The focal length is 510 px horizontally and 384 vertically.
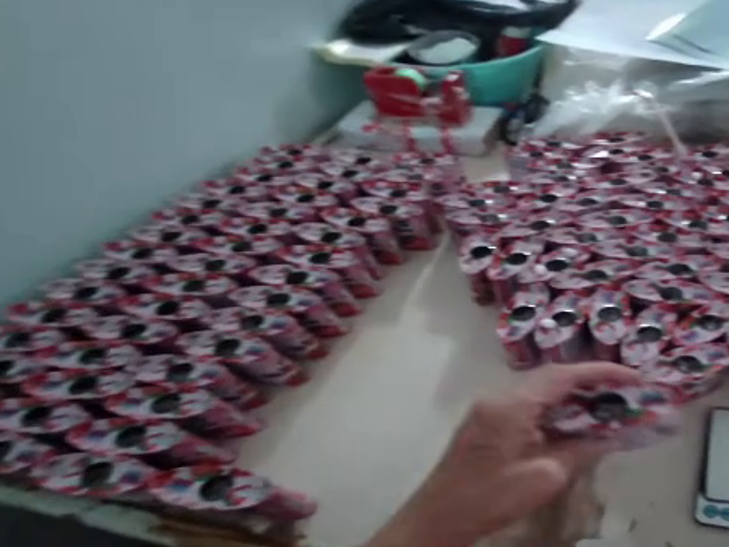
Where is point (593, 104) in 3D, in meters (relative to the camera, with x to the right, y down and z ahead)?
(0.304, -0.316, 0.703)

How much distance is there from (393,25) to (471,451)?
3.016 feet

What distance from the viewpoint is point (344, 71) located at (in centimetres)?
91.6

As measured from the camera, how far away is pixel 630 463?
336 millimetres

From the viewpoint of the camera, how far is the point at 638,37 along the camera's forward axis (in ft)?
2.54

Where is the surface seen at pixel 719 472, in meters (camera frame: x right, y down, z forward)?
(0.253, 0.199, 0.298)

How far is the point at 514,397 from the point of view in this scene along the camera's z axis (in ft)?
0.82

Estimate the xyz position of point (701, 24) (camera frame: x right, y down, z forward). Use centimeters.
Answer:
(50.9, -53.2, 76.2)

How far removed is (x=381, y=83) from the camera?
0.84 meters

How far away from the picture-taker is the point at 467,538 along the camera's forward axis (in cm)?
21.9

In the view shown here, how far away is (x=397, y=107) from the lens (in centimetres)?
85.2

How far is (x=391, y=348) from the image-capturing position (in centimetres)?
54.6

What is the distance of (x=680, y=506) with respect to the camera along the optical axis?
11.71 inches
